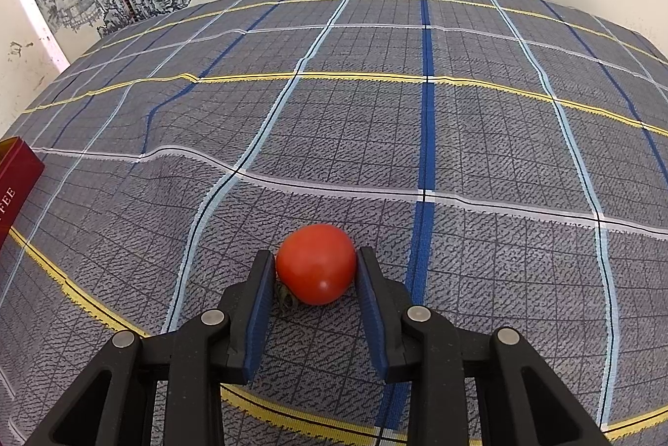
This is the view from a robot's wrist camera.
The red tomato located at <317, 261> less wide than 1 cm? No
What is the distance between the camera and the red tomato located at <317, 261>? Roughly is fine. Approx. 11 cm
